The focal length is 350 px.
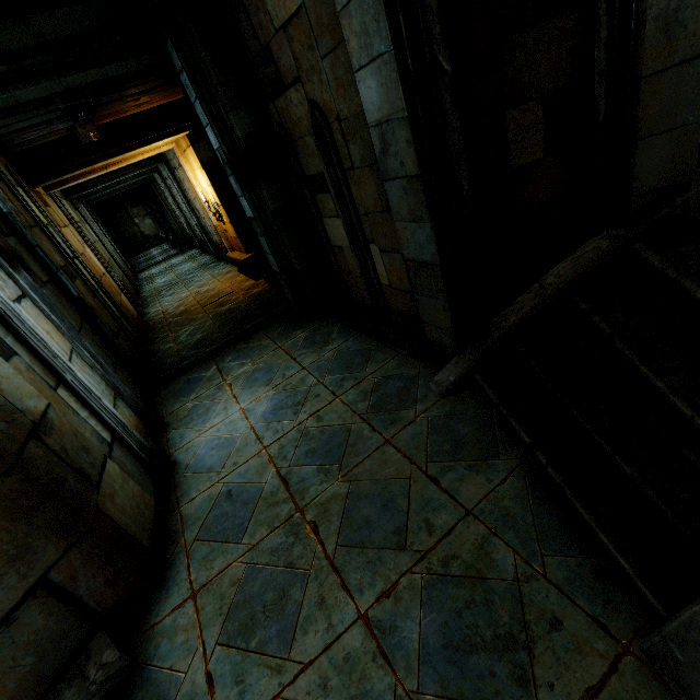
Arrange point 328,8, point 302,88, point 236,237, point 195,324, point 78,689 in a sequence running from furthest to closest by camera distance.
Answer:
point 236,237 → point 195,324 → point 302,88 → point 328,8 → point 78,689

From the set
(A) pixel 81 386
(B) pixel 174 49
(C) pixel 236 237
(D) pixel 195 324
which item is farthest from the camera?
(C) pixel 236 237

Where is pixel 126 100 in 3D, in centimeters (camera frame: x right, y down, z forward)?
(-368, -411, 576)

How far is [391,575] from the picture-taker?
7.34 feet

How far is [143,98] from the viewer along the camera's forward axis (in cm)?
609

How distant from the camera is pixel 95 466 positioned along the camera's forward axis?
270 cm

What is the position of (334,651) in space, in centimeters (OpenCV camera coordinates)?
(-9, 173, 201)

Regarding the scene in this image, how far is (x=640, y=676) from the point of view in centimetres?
156

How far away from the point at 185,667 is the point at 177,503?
4.76 ft

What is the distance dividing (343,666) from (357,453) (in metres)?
1.47

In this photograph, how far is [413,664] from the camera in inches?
72.8

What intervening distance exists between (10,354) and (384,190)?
3246 mm

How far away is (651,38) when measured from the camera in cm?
202

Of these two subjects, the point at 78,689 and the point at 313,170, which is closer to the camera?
the point at 78,689

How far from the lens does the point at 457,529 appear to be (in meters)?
2.33

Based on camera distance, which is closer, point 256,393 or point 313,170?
point 313,170

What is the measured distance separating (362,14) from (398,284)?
231 centimetres

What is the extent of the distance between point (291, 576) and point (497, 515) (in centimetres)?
147

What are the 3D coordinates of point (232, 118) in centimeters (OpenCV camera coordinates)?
(-142, -279, 422)

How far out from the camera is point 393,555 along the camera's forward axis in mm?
2336

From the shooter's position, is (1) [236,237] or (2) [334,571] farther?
(1) [236,237]

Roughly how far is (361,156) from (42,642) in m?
4.27

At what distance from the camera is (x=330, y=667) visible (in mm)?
1958
